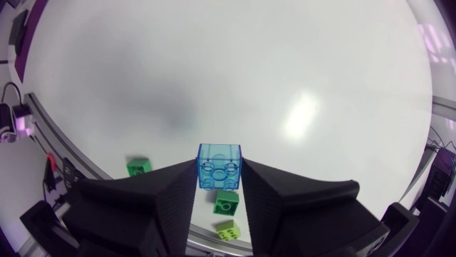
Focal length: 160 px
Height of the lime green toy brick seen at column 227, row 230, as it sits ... 2.1 centimeters
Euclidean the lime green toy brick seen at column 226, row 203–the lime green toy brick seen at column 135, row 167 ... 14.0 centimeters
